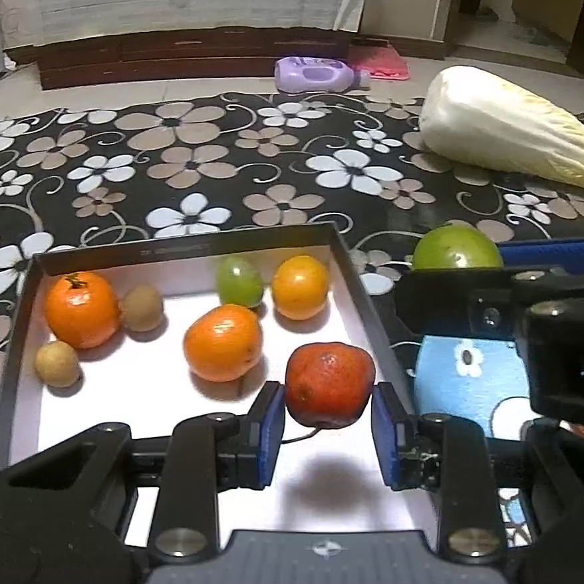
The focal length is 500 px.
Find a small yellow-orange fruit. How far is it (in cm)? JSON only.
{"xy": [300, 287], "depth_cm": 26.4}
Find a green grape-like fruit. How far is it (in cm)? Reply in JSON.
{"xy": [237, 279], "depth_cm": 26.5}
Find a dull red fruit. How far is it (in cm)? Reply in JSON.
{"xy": [330, 384], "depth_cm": 14.8}
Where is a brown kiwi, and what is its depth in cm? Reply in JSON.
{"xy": [142, 308], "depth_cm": 25.1}
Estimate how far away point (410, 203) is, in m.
0.386
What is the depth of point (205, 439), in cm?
9.5
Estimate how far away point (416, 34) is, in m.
2.051
